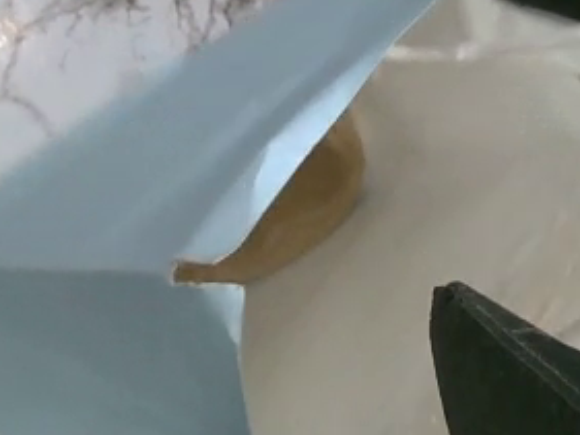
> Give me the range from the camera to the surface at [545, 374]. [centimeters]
10.0cm.
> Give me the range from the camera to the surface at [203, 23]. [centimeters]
47.2cm.
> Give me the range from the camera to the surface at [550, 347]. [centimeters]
11.1cm.
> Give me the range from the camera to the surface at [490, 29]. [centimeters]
30.4cm.
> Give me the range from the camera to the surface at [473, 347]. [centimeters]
12.6cm.
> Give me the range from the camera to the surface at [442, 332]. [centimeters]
14.5cm.
